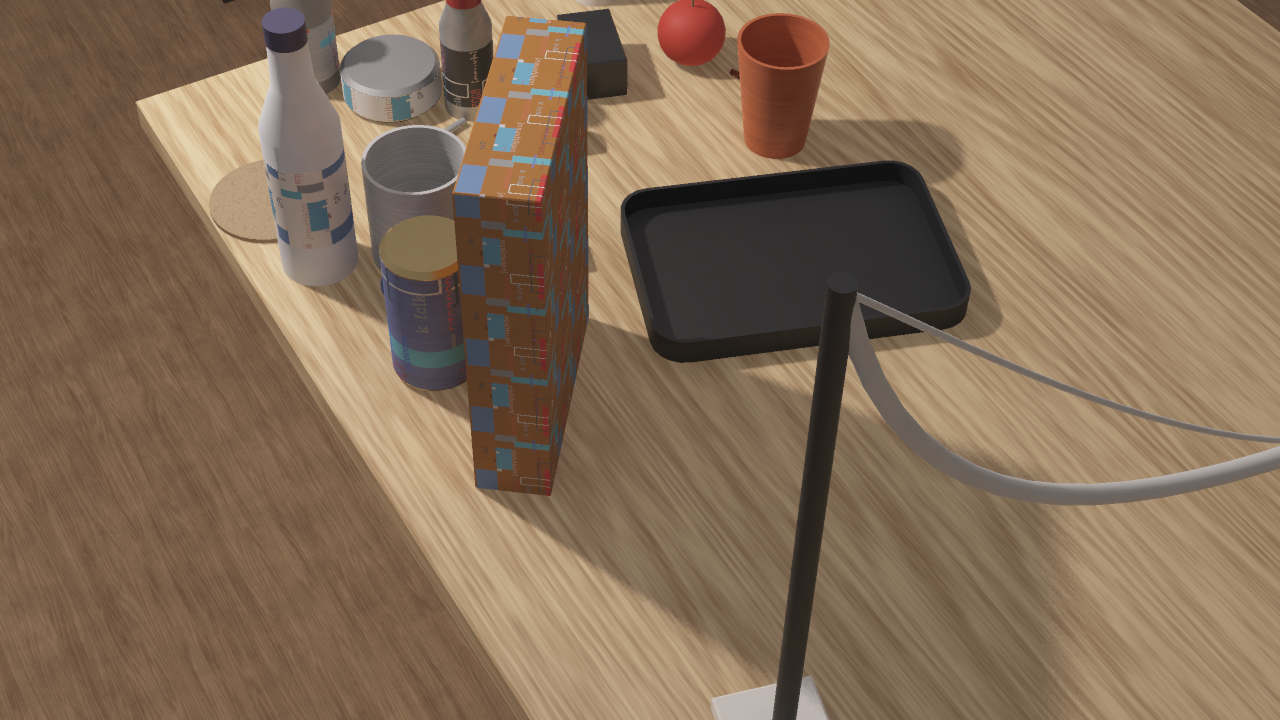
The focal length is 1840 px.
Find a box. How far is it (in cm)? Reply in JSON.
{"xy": [525, 252], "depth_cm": 112.2}
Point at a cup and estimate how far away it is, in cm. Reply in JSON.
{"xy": [779, 89], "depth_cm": 147.9}
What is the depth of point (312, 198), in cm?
136.6
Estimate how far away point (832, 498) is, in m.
1.295
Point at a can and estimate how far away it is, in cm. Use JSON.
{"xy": [391, 78], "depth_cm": 155.4}
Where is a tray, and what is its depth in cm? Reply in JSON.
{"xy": [781, 257], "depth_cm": 145.8}
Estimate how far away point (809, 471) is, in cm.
94.7
